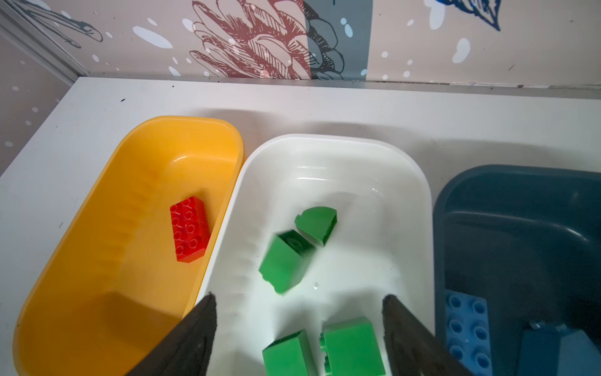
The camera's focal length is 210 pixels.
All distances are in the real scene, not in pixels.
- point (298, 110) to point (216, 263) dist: 217 mm
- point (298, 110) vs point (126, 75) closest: Point (298, 110)
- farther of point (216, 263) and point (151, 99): Point (151, 99)
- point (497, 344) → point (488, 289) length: 37 mm
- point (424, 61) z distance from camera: 287 mm
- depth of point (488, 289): 181 mm
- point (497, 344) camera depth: 166 mm
